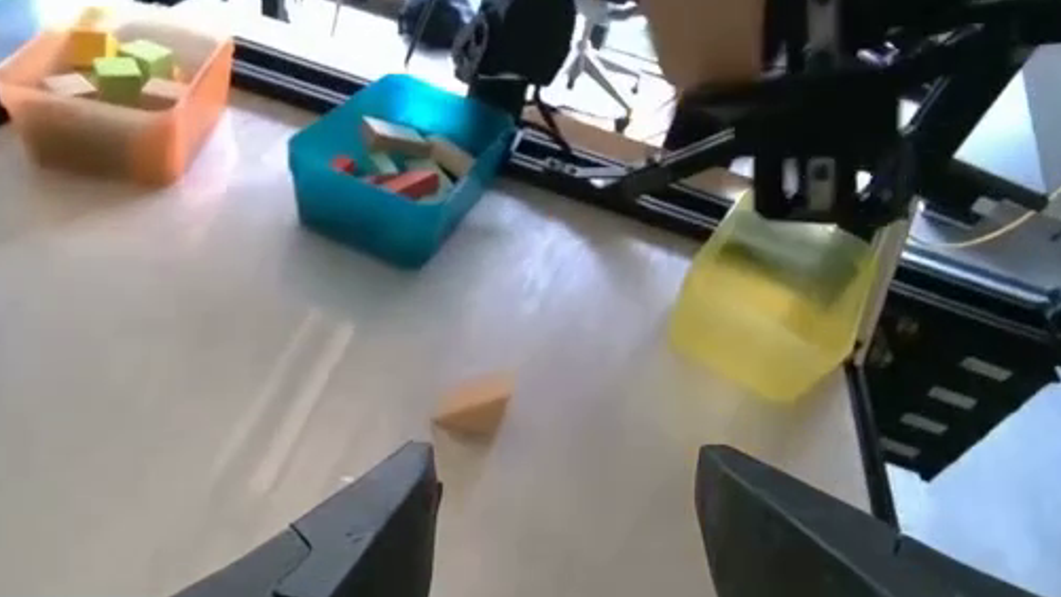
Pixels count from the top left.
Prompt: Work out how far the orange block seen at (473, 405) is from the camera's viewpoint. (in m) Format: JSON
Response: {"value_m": 0.431}

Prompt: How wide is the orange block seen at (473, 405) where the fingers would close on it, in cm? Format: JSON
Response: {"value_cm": 3.7}

